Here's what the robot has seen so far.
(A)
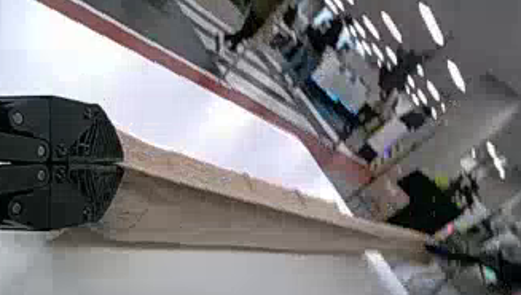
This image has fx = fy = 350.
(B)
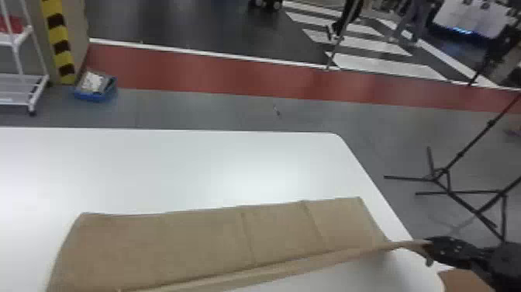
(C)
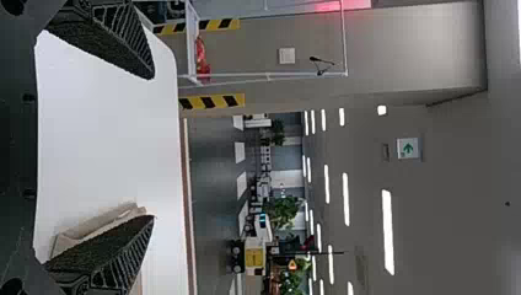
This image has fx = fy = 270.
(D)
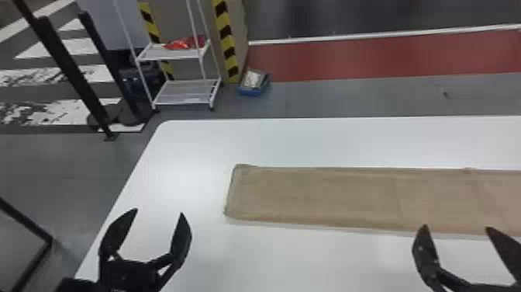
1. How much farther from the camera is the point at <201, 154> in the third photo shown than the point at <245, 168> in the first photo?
3051 millimeters
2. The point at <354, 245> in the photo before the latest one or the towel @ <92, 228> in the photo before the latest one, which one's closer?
the towel @ <92, 228> in the photo before the latest one
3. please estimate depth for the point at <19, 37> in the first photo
477 millimeters
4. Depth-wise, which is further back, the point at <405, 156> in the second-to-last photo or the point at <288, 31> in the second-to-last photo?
the point at <405, 156> in the second-to-last photo
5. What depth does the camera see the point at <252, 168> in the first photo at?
743 millimeters
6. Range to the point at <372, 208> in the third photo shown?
4841 millimeters
